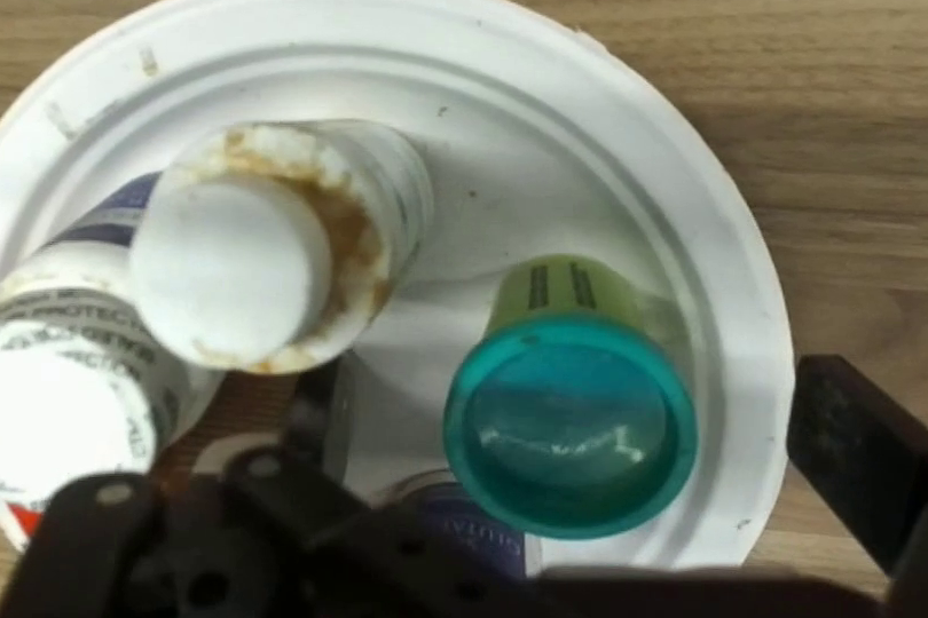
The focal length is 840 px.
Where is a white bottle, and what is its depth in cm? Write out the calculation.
Location: (288, 214)
Opposite edges: (281, 123), (281, 372)
Size in the image = 372 - 123 = 249 px
Real size ≈ 4.0 cm
Depth = focal length · real size / size in the image = 840 · 4.0 / 249 = 13.5 cm
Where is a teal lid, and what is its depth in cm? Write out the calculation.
Location: (568, 414)
Opposite edges: (443, 426), (696, 426)
Size in the image = 696 - 443 = 253 px
Real size ≈ 4.8 cm
Depth = focal length · real size / size in the image = 840 · 4.8 / 253 = 15.9 cm
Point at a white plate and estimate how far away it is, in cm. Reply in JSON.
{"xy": [573, 168], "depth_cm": 19.8}
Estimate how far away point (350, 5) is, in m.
0.178
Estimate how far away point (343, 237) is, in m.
0.133
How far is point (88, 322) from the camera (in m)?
0.141
